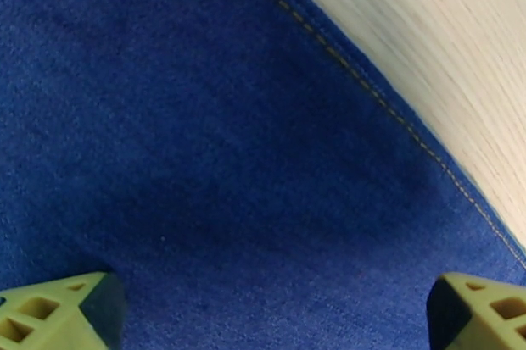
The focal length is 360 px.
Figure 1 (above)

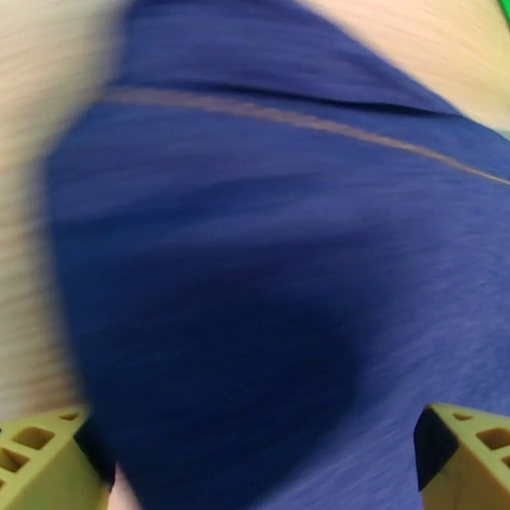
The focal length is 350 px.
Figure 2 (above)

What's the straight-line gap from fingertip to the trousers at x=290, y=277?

45 millimeters.

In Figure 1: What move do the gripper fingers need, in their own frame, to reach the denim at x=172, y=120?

Left 30 millimeters, then up 44 millimeters, then forward 25 millimeters.

